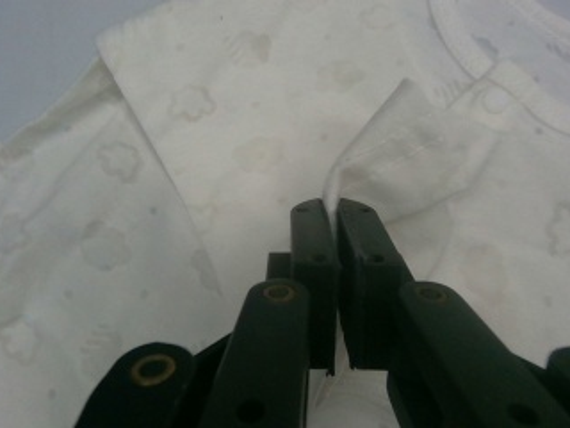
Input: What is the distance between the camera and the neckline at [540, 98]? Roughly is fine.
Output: about 5 in
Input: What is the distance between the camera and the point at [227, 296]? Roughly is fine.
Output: about 5 in
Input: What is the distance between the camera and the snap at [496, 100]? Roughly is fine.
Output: about 5 in
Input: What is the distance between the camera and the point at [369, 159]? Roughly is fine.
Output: about 4 in
